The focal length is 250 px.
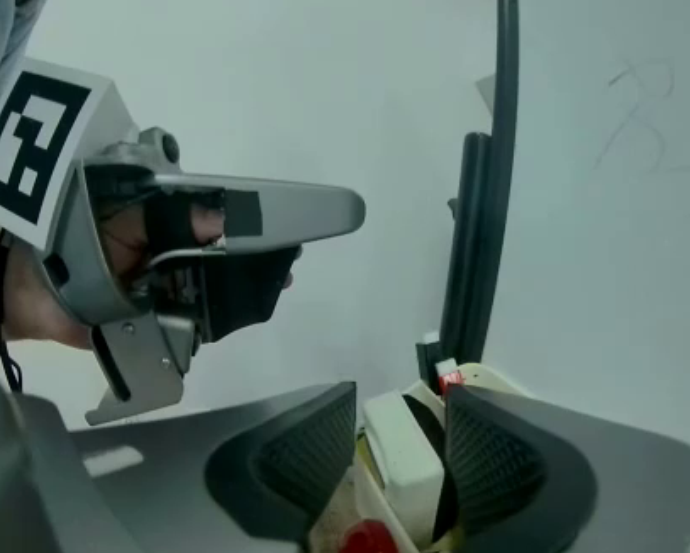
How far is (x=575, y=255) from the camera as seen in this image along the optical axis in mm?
98

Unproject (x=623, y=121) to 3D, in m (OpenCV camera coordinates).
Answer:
(0.126, -0.075, 0.062)

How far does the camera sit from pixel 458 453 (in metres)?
0.087

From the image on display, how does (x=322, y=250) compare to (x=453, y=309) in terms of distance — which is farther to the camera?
(x=322, y=250)

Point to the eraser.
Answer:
(399,474)

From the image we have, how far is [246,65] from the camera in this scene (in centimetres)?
58.2

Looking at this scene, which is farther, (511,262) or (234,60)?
(234,60)

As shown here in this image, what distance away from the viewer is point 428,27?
637 millimetres

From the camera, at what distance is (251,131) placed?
63.4cm

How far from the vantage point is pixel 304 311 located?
2.540ft

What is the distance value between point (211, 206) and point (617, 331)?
7.74 inches

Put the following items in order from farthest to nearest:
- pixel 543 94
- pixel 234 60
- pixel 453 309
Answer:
pixel 234 60
pixel 453 309
pixel 543 94

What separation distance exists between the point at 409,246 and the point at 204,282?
0.727 meters

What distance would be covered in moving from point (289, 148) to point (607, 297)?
74.1 cm

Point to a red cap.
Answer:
[365,548]

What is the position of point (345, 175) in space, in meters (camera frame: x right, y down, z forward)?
(-0.007, -0.289, 0.714)

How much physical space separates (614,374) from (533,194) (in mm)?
111

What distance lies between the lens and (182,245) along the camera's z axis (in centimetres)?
11.4

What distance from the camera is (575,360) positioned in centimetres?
9.9
